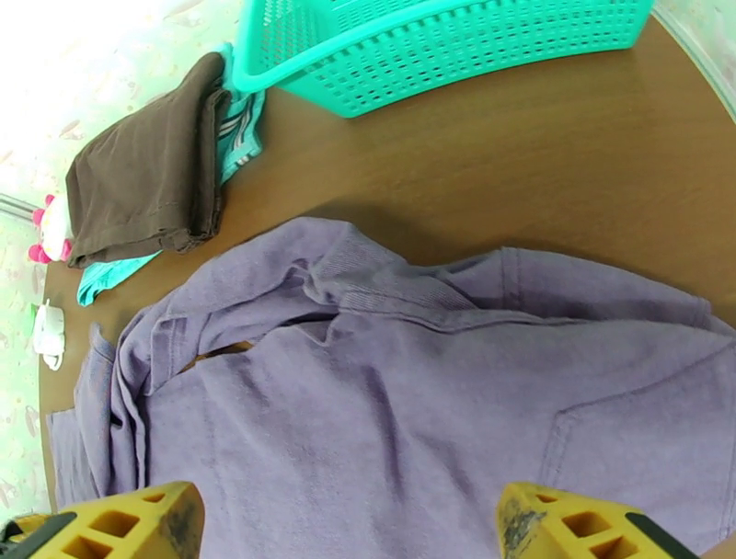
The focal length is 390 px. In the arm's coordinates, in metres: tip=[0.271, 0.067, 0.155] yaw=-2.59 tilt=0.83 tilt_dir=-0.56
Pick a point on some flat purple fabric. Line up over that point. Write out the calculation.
Flat purple fabric: pixel (415, 395)
Going straight down, the gripper lands at: (468, 440)
Error right in the picture ≈ -0.031 m
Error up in the picture ≈ 0.028 m
Picture right, in the arm's axes = (cos(yaw), sin(yaw)) = (cos(-2.59), sin(-2.59)) = (-0.852, -0.524)
Picture up, in the arm's axes = (-sin(yaw), cos(yaw)) = (0.524, -0.852)
Move = error right × picture right + error up × picture up = -0.031 × (-0.852, -0.524) + 0.028 × (0.524, -0.852) = (0.041, -0.008) m
Target = tip + move = (0.271, 0.067) + (0.041, -0.008) = (0.312, 0.059) m
Length of the move = √(0.041² + (-0.008)²) = 0.042 m
Lined up before moving (within 0.02 m)? 0.042 ≥ 0.02, so no
